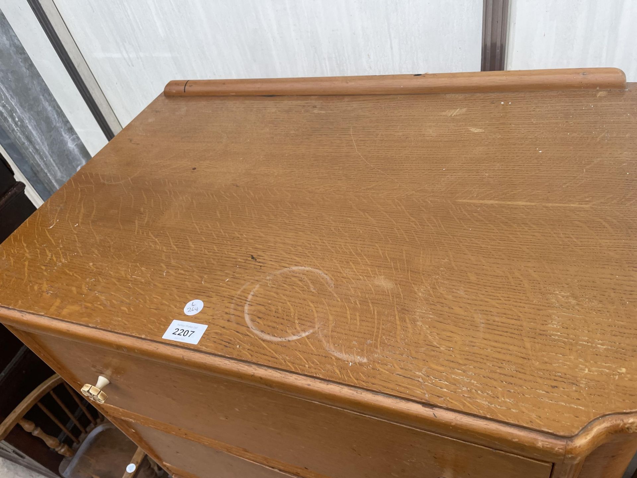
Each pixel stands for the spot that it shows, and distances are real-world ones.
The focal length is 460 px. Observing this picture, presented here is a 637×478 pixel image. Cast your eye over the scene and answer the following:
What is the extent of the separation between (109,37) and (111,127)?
298 mm

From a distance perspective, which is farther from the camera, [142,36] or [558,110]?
[142,36]

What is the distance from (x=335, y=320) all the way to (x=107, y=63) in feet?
3.60

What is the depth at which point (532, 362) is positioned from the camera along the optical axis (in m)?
0.40

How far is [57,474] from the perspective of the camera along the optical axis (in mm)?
1106

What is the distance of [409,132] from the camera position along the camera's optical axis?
677 millimetres

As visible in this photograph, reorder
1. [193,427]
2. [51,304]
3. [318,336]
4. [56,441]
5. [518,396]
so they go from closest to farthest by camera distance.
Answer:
[518,396] < [318,336] < [51,304] < [193,427] < [56,441]

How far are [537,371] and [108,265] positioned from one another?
496 mm

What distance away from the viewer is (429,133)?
66cm

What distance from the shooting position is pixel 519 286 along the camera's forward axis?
451 millimetres

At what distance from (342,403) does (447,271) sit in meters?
0.17

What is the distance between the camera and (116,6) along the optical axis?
109 centimetres

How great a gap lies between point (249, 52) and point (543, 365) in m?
0.91

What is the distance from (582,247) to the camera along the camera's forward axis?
18.5 inches

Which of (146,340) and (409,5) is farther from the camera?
(409,5)

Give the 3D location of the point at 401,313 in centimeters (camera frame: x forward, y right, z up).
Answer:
(46, 8, -7)

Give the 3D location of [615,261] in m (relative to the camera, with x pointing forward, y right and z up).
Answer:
(0.45, 0.29, -0.02)

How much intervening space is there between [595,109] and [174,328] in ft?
2.02

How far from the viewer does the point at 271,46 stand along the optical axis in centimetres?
101

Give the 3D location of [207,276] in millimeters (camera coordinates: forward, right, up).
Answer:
(540, -130, -43)

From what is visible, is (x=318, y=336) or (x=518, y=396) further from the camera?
(x=318, y=336)

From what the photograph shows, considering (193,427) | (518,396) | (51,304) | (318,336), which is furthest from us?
(193,427)

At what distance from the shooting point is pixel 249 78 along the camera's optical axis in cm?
102
